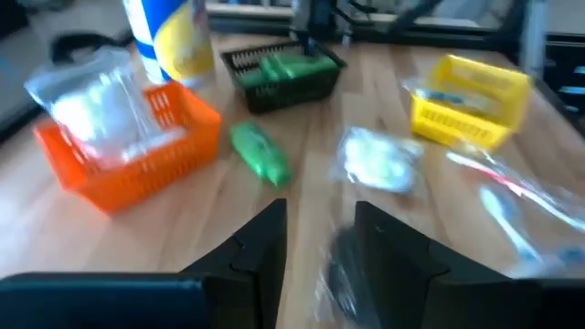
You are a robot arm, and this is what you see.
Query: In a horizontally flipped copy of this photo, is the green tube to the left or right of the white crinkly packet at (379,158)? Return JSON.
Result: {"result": "right"}
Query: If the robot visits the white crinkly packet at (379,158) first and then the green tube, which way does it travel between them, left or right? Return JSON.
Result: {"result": "left"}
